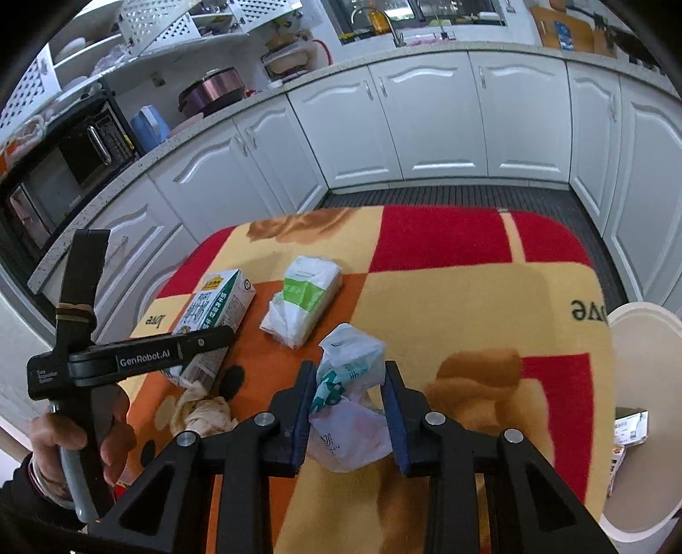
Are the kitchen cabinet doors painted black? No, the cabinet doors are white.
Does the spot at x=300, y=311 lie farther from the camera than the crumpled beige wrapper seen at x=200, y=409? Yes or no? yes
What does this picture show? It shows a black gripper closing on a crumpled plastic bag above a colorful cloth-covered surface in a kitchen, with a person's hand holding a device at the left.
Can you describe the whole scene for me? A kitchen with curved white cabinets surrounds a surface covered in a red, orange and yellow patterned cloth. A carton, a packet with a green label and some crumpled items lie on the cloth, and black gripper jaws hold a crumpled plastic bag. A hand grips a black handheld device on the left, and a pale bin stands on the right.
